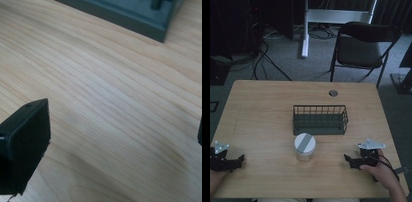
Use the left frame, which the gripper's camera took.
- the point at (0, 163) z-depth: 6.2 cm
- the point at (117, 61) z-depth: 15.2 cm
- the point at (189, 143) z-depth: 11.4 cm
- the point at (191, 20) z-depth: 17.2 cm
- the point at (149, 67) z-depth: 14.6 cm
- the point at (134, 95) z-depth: 13.4 cm
